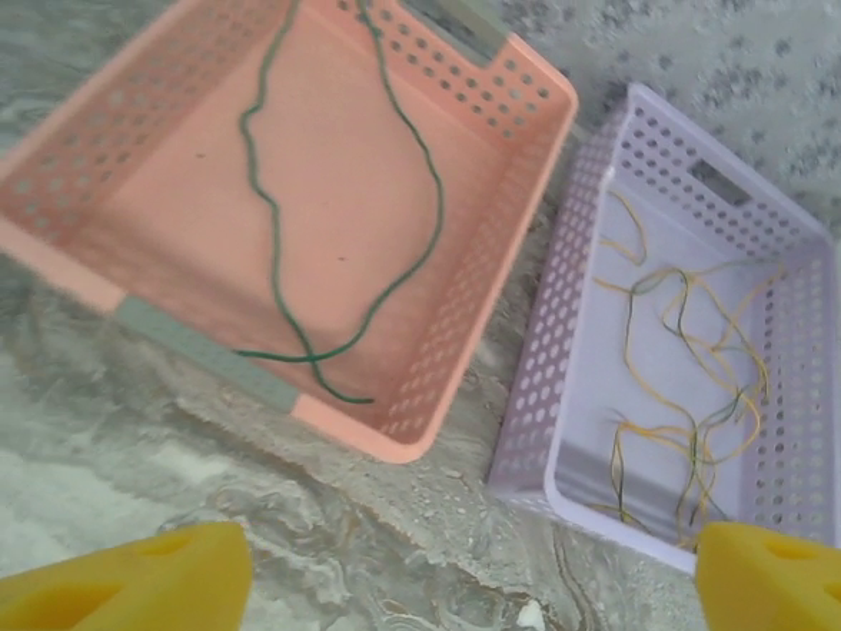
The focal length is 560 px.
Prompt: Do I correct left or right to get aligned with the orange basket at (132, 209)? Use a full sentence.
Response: Horizontally, the orange basket at (132, 209) is offset from the gripper to the left.

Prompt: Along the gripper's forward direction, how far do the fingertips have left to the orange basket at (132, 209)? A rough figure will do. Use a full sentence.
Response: In the gripper's forward direction, the gap from the tips to the orange basket at (132, 209) measures 9 inches.

